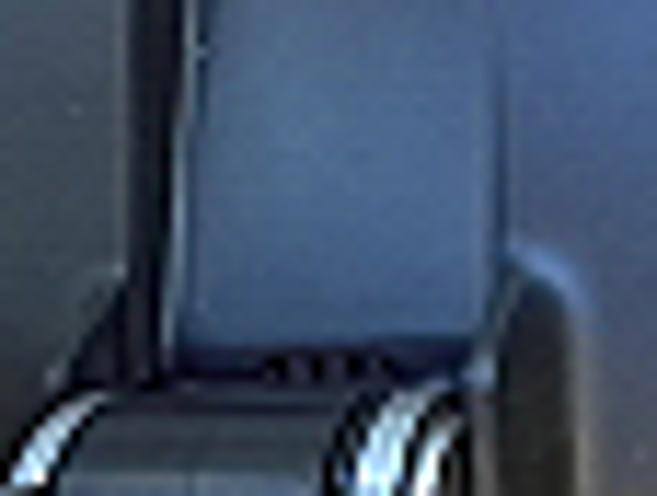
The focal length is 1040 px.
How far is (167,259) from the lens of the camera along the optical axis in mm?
560

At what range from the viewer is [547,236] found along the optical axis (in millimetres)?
429

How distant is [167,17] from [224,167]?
0.083 m

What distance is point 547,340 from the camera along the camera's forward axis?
0.406 metres

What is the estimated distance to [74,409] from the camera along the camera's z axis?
1.495 ft

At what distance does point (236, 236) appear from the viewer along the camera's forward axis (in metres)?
0.545

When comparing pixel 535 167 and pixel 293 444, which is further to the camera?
pixel 535 167

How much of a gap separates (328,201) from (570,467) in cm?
19.3

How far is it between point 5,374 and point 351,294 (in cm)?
19.8

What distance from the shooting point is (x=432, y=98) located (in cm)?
49.9

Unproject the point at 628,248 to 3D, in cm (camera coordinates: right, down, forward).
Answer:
(12.0, 0.0, 40.8)

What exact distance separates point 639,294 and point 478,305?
9.2 cm

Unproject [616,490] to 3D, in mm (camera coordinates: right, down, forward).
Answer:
(109, 93, 384)

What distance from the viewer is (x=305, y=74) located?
537mm

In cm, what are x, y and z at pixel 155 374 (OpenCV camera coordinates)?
(-8.4, 6.5, 55.3)

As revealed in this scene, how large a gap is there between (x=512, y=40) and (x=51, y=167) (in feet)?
0.845

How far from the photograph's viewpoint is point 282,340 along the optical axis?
0.528 meters

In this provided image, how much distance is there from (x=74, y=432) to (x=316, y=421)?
0.332 ft

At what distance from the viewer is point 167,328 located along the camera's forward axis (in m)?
0.560
